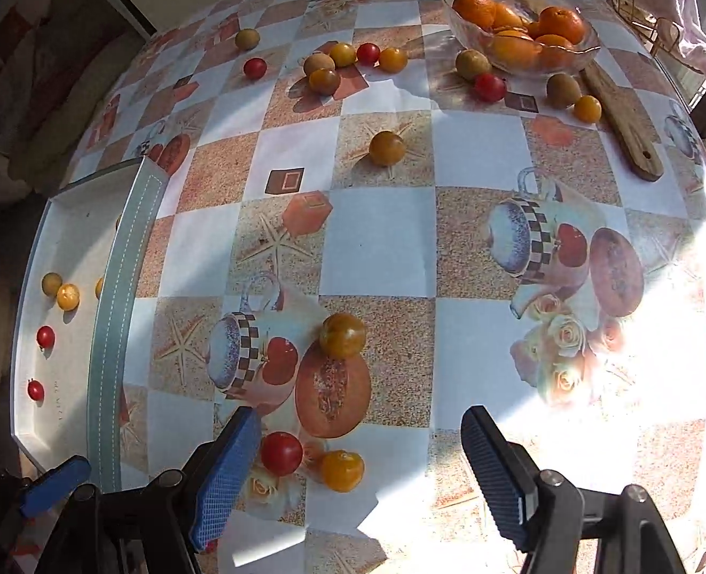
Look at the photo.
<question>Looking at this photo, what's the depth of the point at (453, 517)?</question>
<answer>0.131 m</answer>
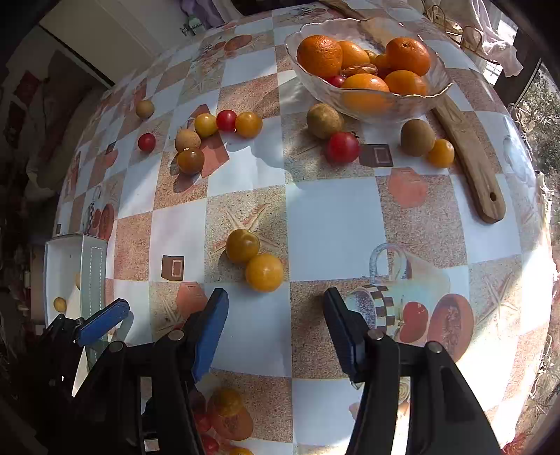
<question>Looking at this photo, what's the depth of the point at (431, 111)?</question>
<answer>0.123 m</answer>
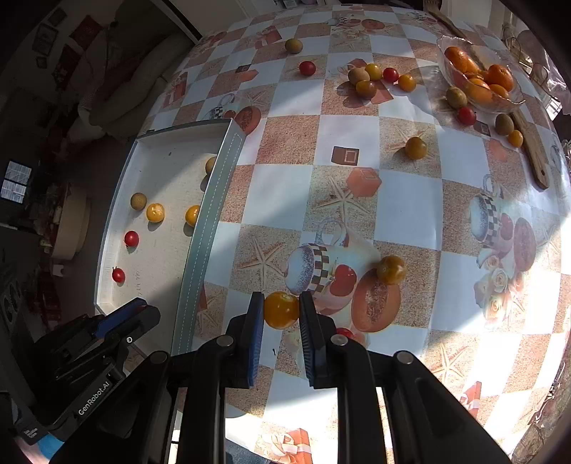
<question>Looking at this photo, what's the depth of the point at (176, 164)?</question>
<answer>0.268 m</answer>
